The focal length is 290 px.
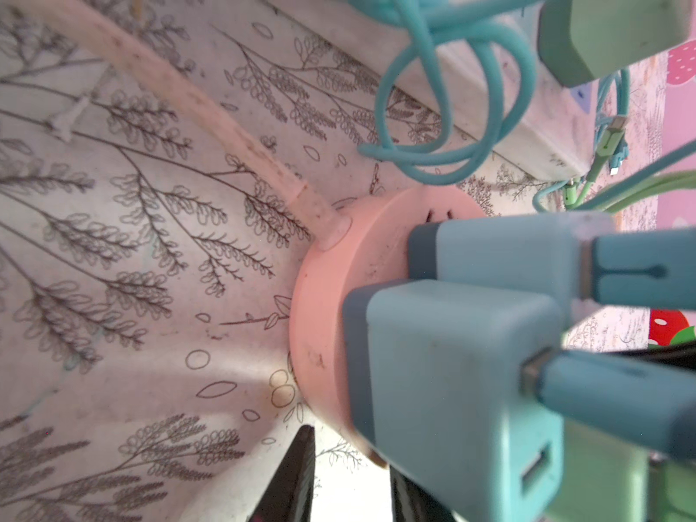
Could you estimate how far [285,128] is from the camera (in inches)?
4.03

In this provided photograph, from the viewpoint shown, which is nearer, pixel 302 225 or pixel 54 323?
pixel 54 323

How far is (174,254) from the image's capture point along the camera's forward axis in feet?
0.276

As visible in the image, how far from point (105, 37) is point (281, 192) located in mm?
54

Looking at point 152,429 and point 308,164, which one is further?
point 308,164

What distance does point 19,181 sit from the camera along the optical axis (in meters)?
0.067

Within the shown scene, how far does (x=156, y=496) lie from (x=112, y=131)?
0.094 meters

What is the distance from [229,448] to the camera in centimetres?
9.3

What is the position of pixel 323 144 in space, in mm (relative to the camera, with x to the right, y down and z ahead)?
(-9, -40, 111)

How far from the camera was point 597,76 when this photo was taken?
0.150 meters

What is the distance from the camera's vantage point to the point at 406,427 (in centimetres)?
6.2

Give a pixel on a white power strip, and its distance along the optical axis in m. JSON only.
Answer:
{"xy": [548, 128], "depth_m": 0.155}

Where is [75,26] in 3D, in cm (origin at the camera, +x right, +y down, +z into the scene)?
(-6.4, -5.2, 7.2)

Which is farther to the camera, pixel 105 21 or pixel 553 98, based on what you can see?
pixel 553 98

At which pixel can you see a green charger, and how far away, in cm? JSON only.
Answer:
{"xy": [612, 36], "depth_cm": 12.8}

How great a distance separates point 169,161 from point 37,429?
69 millimetres

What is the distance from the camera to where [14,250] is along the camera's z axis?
6.6 cm

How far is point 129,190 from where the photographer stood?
78 millimetres

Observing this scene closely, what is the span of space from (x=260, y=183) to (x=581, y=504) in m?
0.117
